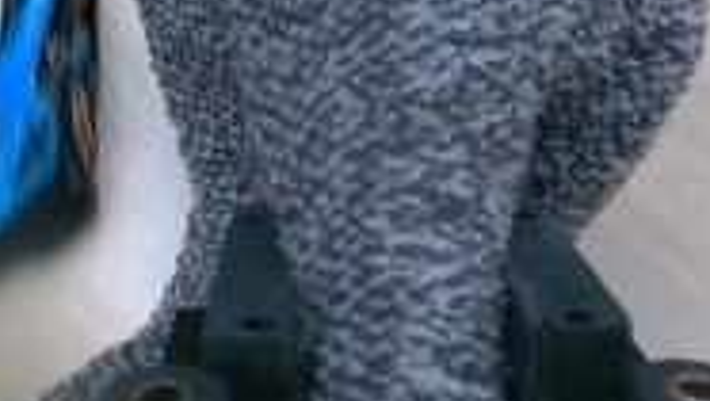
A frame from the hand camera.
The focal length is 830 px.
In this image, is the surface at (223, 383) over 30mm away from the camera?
Yes.

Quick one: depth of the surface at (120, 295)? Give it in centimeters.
17.0

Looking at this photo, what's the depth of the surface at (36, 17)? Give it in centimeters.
17.5

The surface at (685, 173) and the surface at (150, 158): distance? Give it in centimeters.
11.7

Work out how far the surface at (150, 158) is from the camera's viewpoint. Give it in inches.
7.3

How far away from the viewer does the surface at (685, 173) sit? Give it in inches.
7.1

